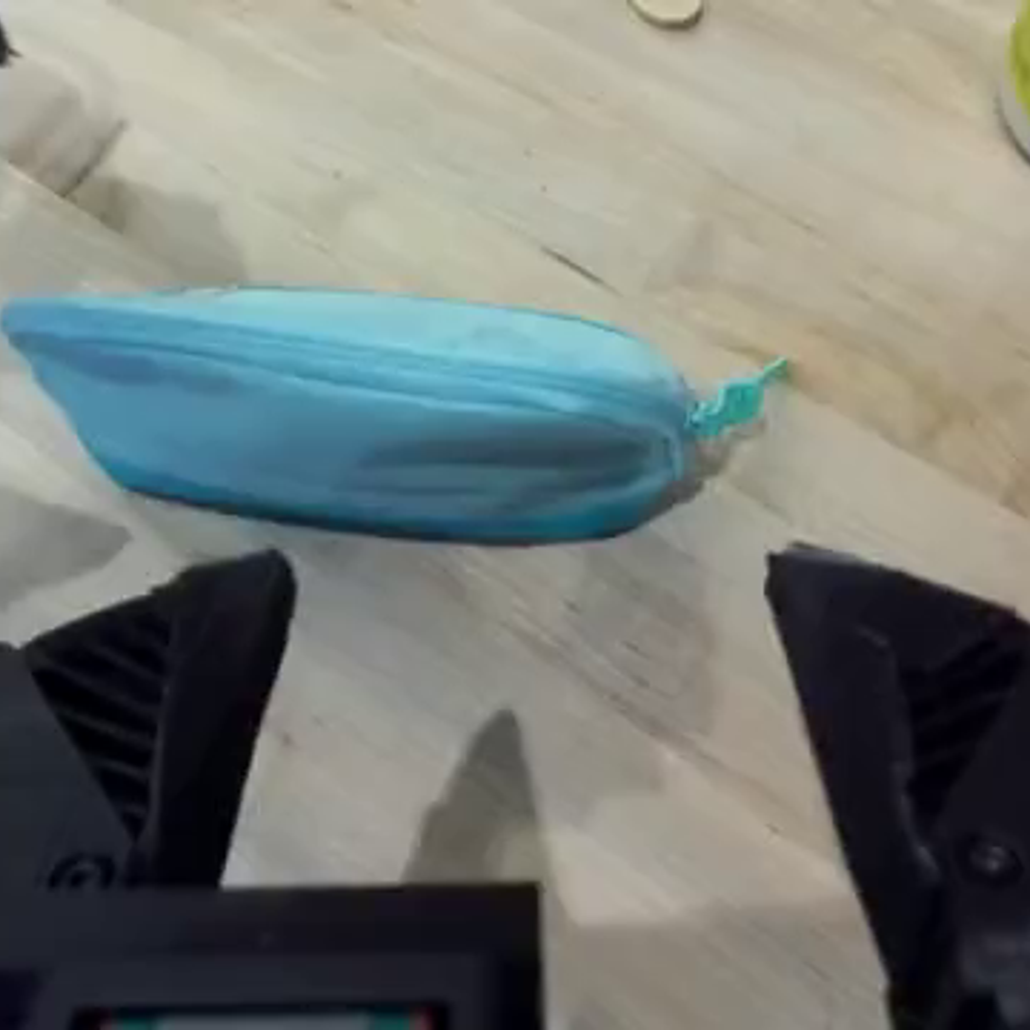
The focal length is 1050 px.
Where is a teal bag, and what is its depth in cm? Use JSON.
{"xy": [407, 416], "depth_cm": 31.9}
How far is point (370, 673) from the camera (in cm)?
37.5
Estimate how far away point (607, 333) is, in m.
0.338
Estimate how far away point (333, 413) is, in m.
0.327
